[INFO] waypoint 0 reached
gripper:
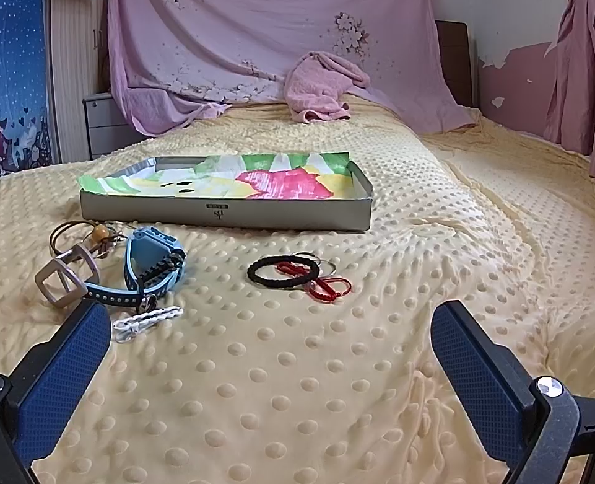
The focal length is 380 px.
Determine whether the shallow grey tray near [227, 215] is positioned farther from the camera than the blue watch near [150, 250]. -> yes
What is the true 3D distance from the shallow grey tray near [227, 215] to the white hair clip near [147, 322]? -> 172 mm
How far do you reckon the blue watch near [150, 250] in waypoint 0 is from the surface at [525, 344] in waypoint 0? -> 307 mm
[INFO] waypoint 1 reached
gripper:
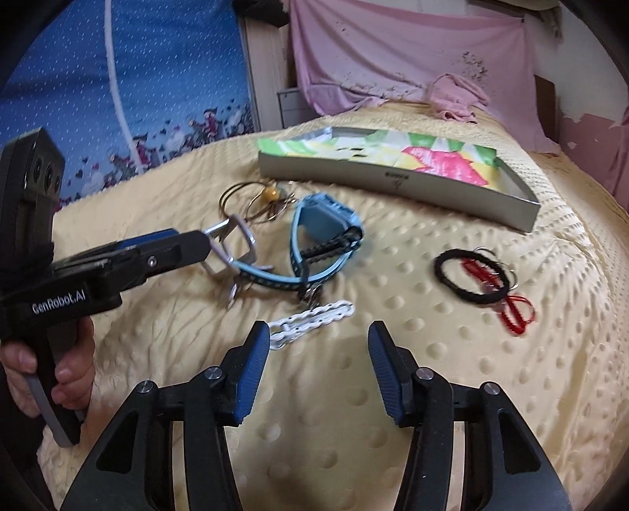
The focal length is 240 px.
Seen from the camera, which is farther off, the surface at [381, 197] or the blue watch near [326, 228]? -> the surface at [381, 197]
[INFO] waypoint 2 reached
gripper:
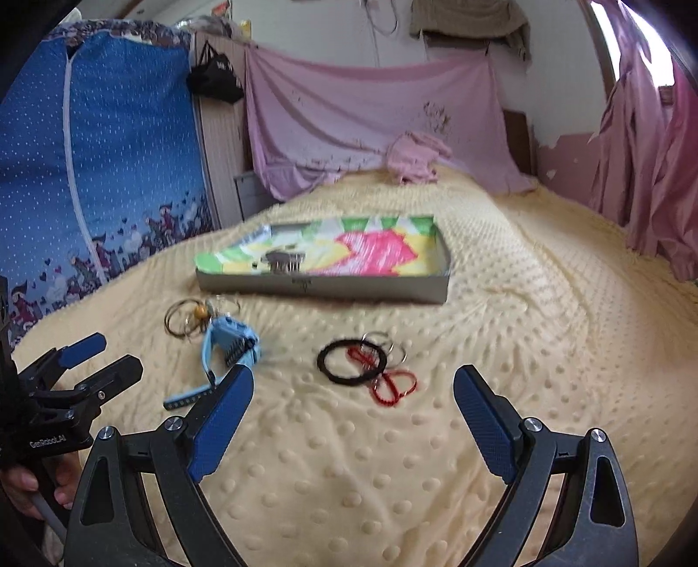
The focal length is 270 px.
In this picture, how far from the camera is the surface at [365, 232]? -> 494 mm
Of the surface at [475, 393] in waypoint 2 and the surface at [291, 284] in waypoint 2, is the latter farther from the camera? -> yes
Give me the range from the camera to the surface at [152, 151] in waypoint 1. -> 682 mm
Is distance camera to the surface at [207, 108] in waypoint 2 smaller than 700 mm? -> no
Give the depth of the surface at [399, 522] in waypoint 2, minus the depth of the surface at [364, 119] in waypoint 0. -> -1102 mm
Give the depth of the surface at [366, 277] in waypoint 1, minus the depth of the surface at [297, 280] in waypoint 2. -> -141 mm
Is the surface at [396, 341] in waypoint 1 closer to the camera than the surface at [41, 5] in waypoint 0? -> yes
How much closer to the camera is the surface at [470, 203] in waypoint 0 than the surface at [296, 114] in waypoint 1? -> 826 mm
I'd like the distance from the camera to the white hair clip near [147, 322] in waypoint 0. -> 250 mm
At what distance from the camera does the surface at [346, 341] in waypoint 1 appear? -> 125 mm
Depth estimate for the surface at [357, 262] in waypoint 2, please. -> 403 mm
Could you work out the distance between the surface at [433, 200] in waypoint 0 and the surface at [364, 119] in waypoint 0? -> 788 mm
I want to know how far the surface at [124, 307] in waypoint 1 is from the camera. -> 165 mm
